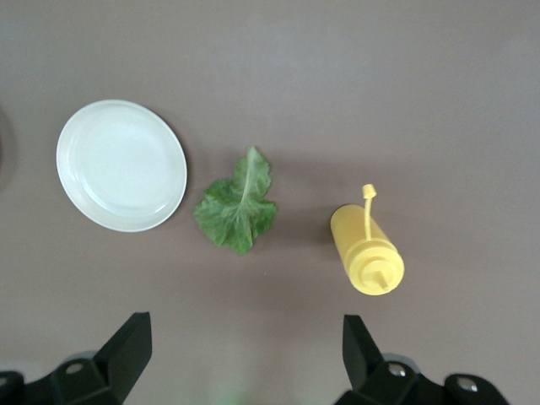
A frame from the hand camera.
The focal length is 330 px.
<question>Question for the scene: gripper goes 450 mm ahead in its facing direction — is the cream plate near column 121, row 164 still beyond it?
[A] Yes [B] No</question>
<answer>[B] No</answer>
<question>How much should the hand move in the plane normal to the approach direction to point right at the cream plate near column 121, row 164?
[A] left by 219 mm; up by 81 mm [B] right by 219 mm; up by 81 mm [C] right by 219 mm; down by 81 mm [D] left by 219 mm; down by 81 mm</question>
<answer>[A] left by 219 mm; up by 81 mm</answer>
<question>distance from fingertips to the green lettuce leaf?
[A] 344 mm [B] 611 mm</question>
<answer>[A] 344 mm</answer>
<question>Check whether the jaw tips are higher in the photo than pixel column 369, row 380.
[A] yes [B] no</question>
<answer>[A] yes</answer>
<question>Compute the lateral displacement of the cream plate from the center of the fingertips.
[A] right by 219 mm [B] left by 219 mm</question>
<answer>[B] left by 219 mm</answer>
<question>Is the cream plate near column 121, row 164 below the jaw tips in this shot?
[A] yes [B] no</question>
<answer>[B] no</answer>
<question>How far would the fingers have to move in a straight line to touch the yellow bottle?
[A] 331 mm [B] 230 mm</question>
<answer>[B] 230 mm</answer>
